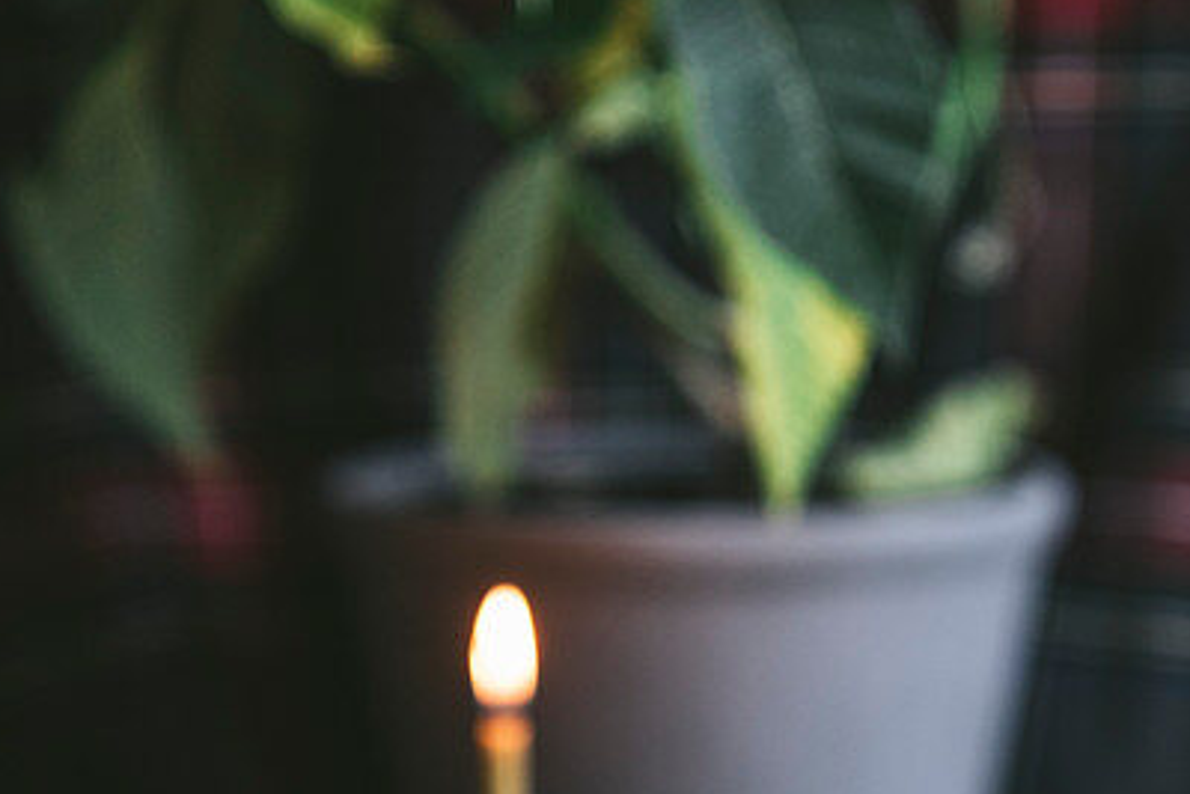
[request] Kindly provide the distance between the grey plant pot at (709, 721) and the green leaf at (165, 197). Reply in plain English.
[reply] As the crow flies, the grey plant pot at (709, 721) to the green leaf at (165, 197) is 17.1 centimeters.
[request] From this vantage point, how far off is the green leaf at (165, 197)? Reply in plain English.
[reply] Measured from the camera, the green leaf at (165, 197) is 85.7 centimeters away.
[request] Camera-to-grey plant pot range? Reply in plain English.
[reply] The grey plant pot sits 87.7 centimeters from the camera.
